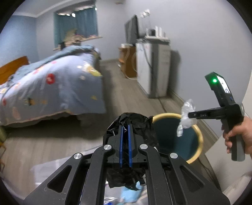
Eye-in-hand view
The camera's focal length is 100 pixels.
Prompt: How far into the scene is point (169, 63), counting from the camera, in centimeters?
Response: 83.4 centimeters, roughly.

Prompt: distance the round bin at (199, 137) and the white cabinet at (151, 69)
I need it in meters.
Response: roughly 0.712 meters

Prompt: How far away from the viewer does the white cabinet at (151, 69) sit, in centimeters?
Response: That's 84.0 centimeters.

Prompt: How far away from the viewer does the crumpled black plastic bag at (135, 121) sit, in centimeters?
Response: I'd estimate 14.1 centimeters.

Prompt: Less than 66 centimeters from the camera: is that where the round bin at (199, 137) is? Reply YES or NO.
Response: YES

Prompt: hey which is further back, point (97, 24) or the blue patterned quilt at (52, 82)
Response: Point (97, 24) is deeper.

